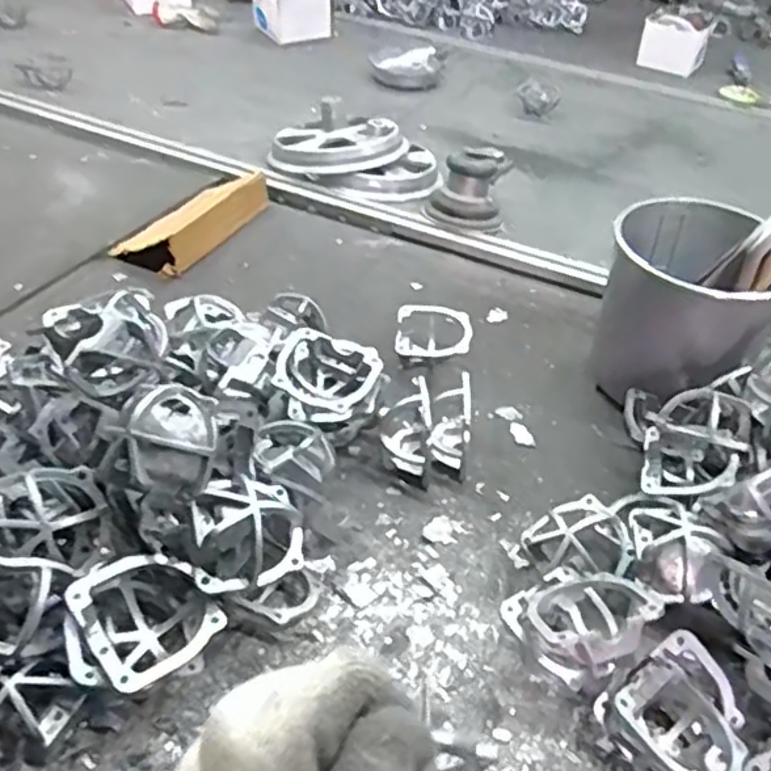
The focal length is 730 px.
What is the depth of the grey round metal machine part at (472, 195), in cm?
103.9
